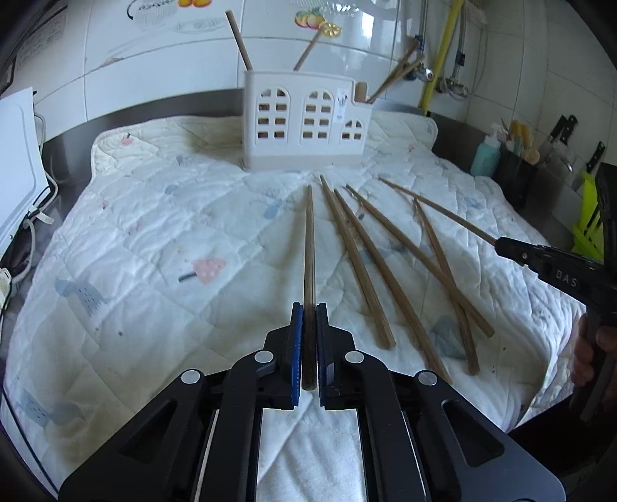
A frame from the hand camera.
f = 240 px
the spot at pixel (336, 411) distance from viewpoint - 10.4 cm
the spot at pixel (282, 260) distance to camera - 18.6 cm
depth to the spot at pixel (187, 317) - 13.5 cm
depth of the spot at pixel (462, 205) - 31.1 cm
